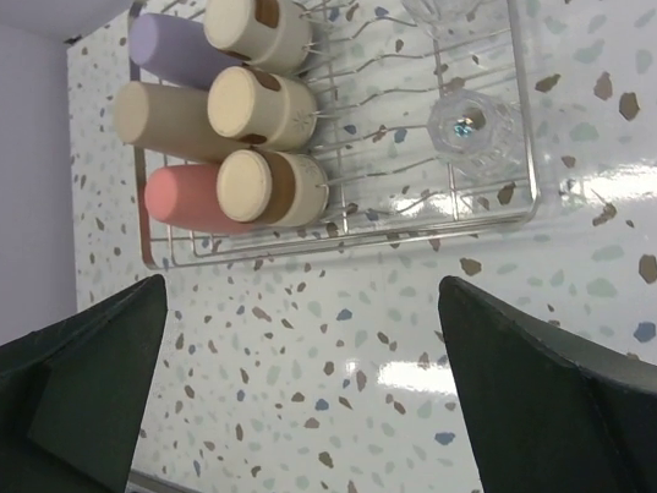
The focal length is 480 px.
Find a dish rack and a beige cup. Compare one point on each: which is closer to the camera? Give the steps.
Dish rack: pixel (376, 72), depth ≈ 47.7 cm
Beige cup: pixel (259, 27), depth ≈ 43.2 cm
Compare the depths: 43.2 < 47.7
Closer to the camera: beige cup
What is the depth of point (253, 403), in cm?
57.1
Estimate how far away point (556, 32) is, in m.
0.379
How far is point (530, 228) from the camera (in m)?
0.390
